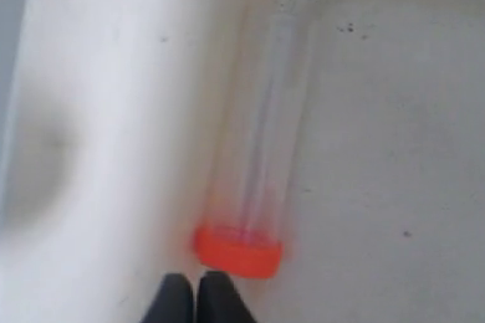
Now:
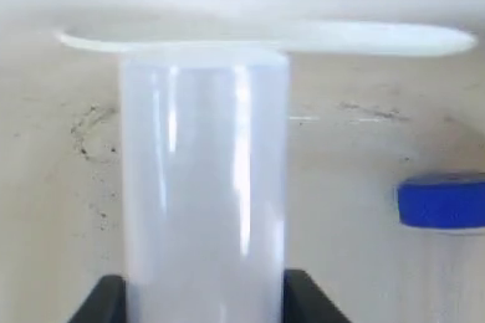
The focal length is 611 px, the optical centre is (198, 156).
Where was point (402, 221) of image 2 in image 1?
out of view
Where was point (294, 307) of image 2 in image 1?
on the gripper
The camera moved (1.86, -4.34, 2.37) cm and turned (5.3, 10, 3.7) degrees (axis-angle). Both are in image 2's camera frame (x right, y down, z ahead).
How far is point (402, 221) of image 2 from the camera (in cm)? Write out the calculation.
In image 1: out of view, so can't triangulate
Depth ≈ 21.8 cm
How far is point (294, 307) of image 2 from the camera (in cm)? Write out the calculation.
In image 1: it moves with the camera, so can't triangulate
Depth ≈ 10.3 cm
